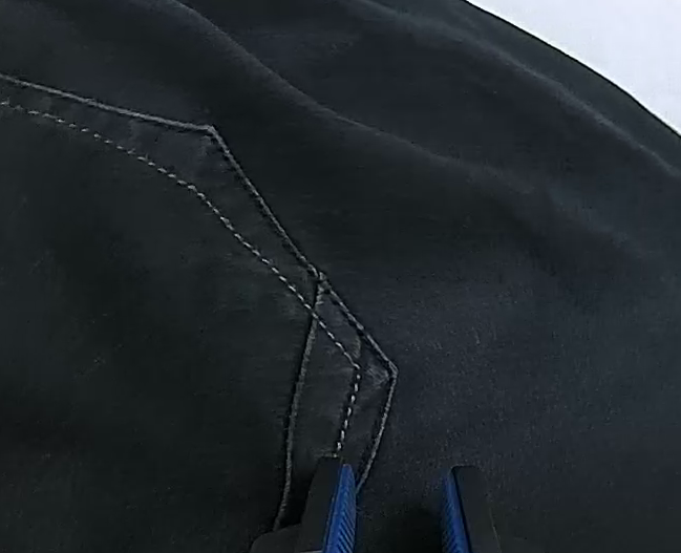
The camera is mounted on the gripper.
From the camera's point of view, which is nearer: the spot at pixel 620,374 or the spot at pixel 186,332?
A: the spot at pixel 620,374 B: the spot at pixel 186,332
B
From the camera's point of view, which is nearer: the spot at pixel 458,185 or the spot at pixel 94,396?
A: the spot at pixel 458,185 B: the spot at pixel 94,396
B
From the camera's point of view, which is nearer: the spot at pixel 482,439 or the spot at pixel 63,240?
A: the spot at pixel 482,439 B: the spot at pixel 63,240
B
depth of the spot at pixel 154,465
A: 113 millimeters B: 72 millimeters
A
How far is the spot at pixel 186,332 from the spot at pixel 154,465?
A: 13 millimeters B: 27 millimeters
B
